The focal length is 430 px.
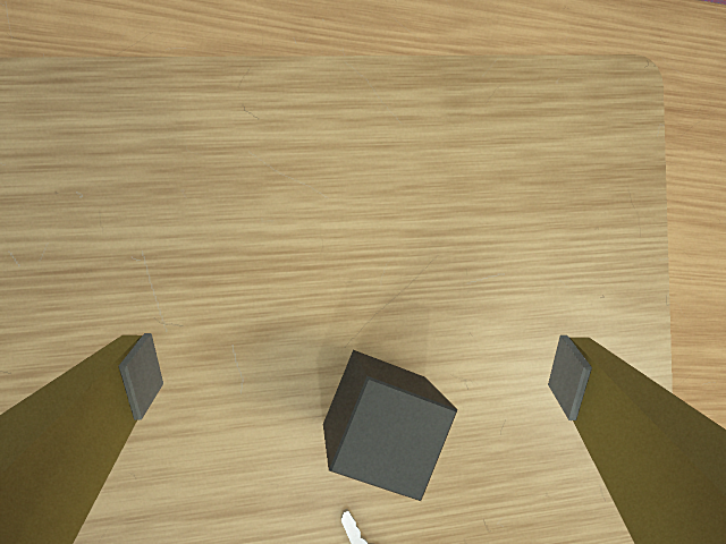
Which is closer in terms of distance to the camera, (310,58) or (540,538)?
(310,58)

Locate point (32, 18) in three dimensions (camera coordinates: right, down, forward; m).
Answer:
(-0.152, -0.117, 0.200)

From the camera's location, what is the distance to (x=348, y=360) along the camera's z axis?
0.736 ft

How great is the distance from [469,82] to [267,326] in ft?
0.544

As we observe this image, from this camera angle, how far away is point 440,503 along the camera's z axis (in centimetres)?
23.7

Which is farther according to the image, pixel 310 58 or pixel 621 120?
pixel 621 120

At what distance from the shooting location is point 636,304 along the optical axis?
9.77 inches

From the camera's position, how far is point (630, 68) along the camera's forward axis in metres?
0.242

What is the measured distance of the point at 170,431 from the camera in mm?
215

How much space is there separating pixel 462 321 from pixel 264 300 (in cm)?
10.5

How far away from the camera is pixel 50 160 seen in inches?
7.98

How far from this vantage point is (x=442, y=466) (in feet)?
0.774

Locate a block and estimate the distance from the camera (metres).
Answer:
(386, 426), 0.178 metres

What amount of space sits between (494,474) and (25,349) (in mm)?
247

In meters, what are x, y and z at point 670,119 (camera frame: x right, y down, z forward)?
(0.175, -0.087, 0.247)

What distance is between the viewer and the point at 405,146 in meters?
0.226

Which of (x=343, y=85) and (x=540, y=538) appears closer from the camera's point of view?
(x=343, y=85)

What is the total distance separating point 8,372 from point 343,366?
15.8 cm
